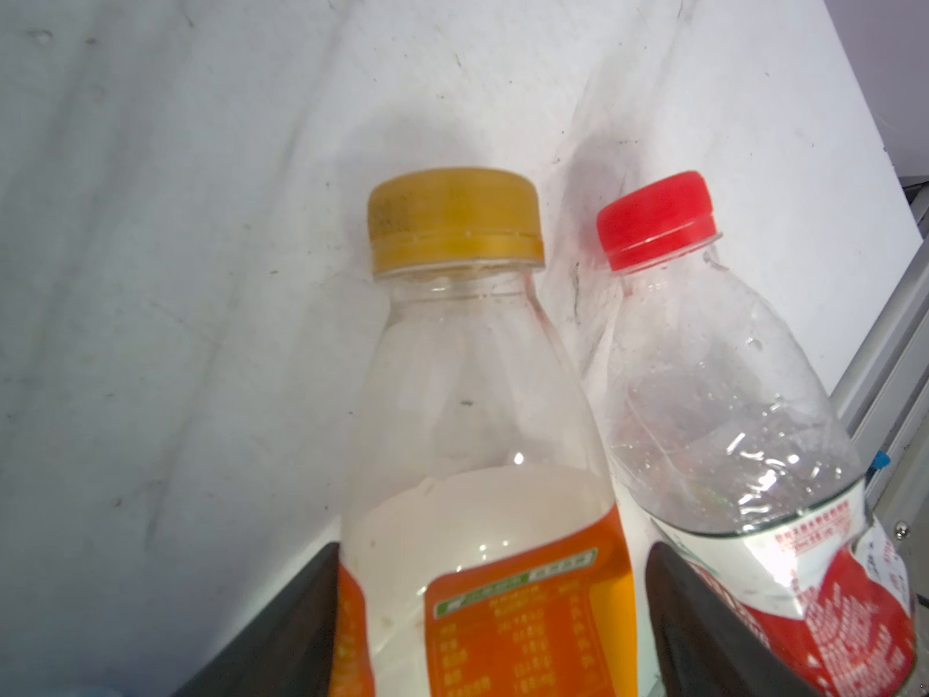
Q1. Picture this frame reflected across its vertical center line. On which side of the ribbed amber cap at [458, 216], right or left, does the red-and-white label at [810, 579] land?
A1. left

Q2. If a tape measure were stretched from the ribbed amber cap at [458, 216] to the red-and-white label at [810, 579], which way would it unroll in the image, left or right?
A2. right

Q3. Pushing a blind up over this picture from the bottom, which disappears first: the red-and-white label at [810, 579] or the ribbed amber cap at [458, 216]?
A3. the red-and-white label

